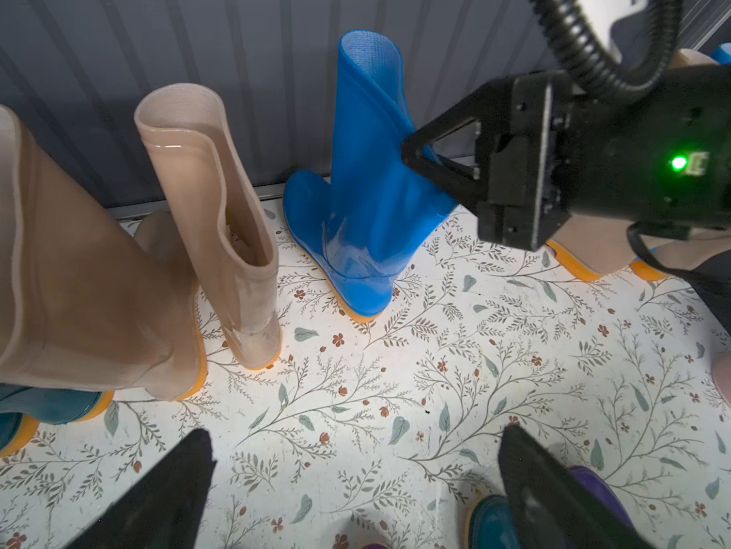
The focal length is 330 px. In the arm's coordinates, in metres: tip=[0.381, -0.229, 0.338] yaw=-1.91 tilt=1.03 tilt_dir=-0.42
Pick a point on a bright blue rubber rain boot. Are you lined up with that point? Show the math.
Bright blue rubber rain boot: pixel (361, 222)
Going straight down, the gripper lands at: (318, 464)
Offset right in the picture ≈ 0.022 m
Offset up in the picture ≈ 0.163 m
Picture right, in the arm's axes = (cos(yaw), sin(yaw)) = (cos(-1.91), sin(-1.91)) = (-0.333, -0.943)
Picture up, in the arm's axes = (-sin(yaw), cos(yaw)) = (0.943, -0.333)
Move = offset right · picture right + offset up · picture up = 0.022 · (-0.333, -0.943) + 0.163 · (0.943, -0.333) = (0.146, -0.075) m
Target = tip + move = (0.381, -0.229) + (0.146, -0.075) = (0.527, -0.304) m
Distance to move = √(0.146² + (-0.075)²) = 0.164 m
Lined up (within 0.02 m)? 0.164 ≥ 0.02, so no
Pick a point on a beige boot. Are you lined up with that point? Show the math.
Beige boot: pixel (229, 238)
Going straight down, the gripper lands at: (318, 464)
Offset right in the picture ≈ -0.066 m
Offset up in the picture ≈ 0.102 m
Picture right, in the arm's axes = (cos(yaw), sin(yaw)) = (cos(-1.91), sin(-1.91)) = (-0.333, -0.943)
Picture up, in the arm's axes = (-sin(yaw), cos(yaw)) = (0.943, -0.333)
Move = offset right · picture right + offset up · picture up = -0.066 · (-0.333, -0.943) + 0.102 · (0.943, -0.333) = (0.118, 0.028) m
Target = tip + move = (0.381, -0.229) + (0.118, 0.028) = (0.499, -0.201) m
Distance to move = √(0.118² + 0.028²) = 0.121 m
Lined up (within 0.02 m)? 0.121 ≥ 0.02, so no
